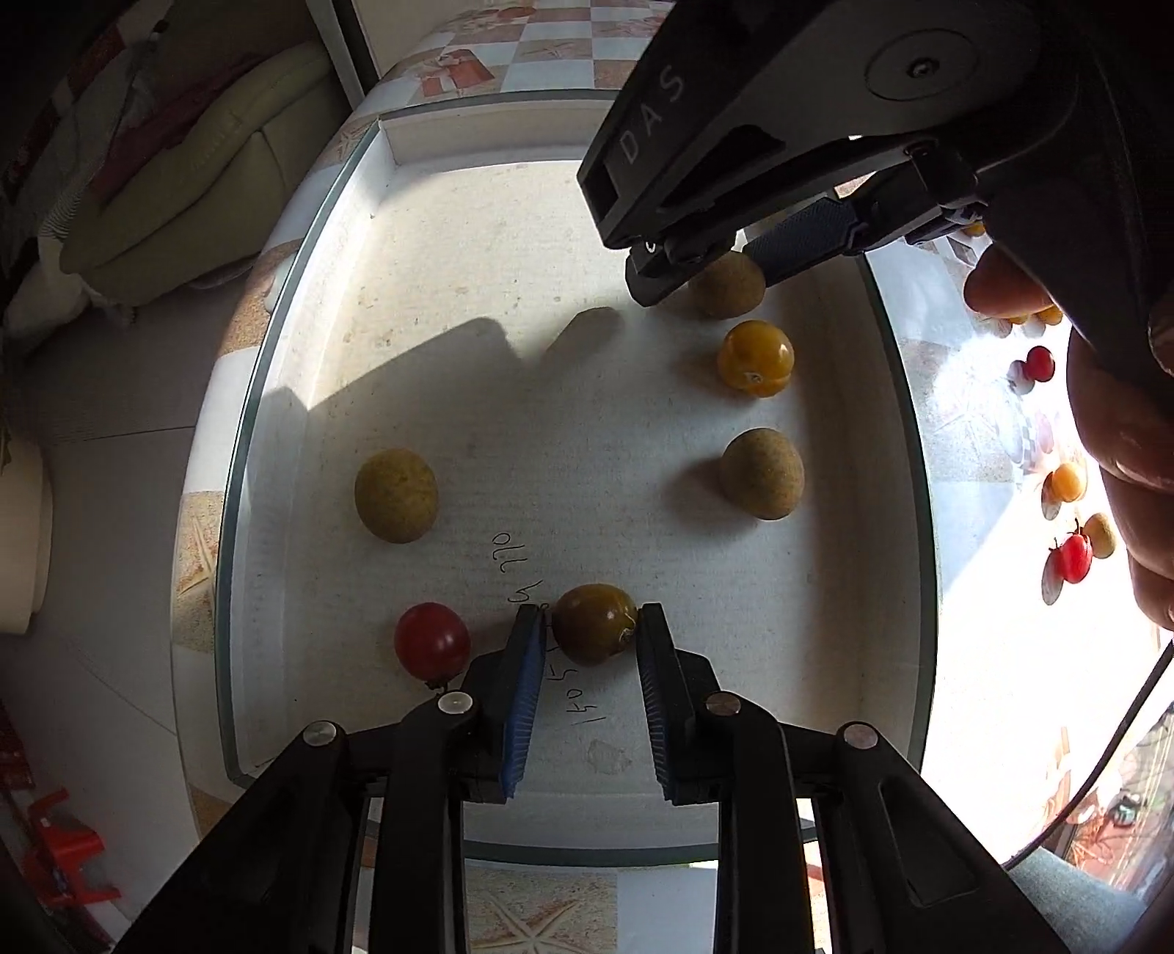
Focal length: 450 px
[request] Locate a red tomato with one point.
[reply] column 431, row 641
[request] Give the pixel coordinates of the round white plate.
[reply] The camera can't see the round white plate from here.
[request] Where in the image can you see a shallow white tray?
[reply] column 411, row 243
